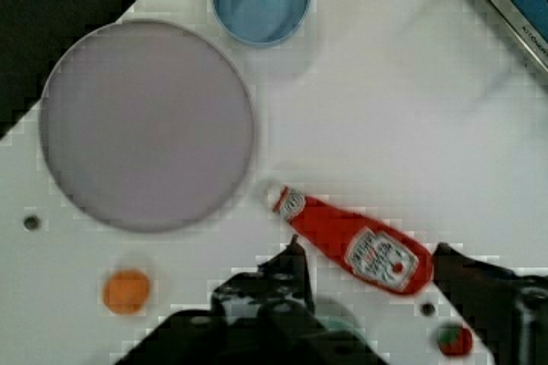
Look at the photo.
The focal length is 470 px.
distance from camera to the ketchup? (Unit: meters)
0.502 meters
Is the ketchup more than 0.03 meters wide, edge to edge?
yes
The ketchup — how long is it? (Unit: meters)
0.198 meters
